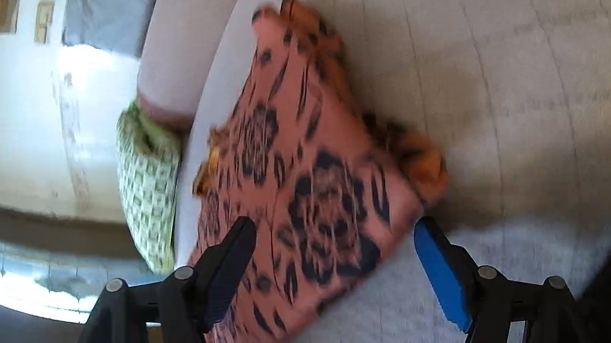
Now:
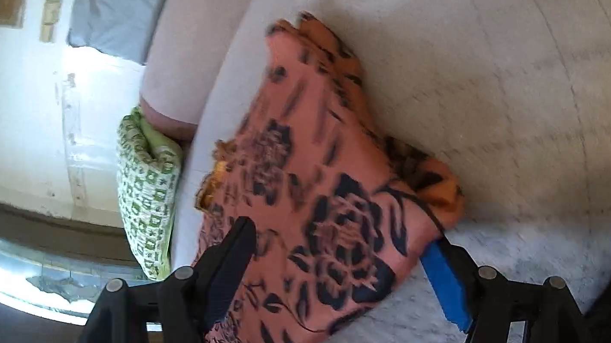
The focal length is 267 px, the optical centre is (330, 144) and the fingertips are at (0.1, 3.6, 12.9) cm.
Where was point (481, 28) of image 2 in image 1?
out of view
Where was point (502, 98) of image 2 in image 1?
[481, 66]
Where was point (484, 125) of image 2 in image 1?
[464, 94]
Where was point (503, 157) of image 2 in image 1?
[484, 127]
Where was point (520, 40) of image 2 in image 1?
[498, 6]
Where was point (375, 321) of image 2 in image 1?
[362, 300]
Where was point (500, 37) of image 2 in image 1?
[477, 5]
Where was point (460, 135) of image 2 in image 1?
[440, 106]
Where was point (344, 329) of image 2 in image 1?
[332, 310]
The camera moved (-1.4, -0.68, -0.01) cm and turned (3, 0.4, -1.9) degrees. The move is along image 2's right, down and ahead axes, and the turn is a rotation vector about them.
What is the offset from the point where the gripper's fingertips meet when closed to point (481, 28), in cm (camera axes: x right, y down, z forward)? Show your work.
Same point in image 1: out of view, so can't triangulate
Estimated depth ≈ 13.0 cm
Right of the camera ≈ 9.1 cm
Down from the camera ≈ -6.9 cm
From the fingertips = (right, down, depth) - fingertips = (9.1, -6.9, 13.0) - (0.1, 3.6, 12.9) = (9.0, -10.5, 0.1) cm
Is that point where the fingertips would close? no
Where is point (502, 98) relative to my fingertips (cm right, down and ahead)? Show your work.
Same point in image 1: (481, 66)
Lens distortion: too large to triangulate
Estimated depth ≈ 11.9 cm
Right of the camera ≈ 9.2 cm
Down from the camera ≈ -2.4 cm
From the fingertips = (right, down, depth) - fingertips = (9.2, -2.4, 11.9) - (0.1, 3.6, 12.9) = (9.1, -6.0, -1.0) cm
Is that point where the fingertips would close? no
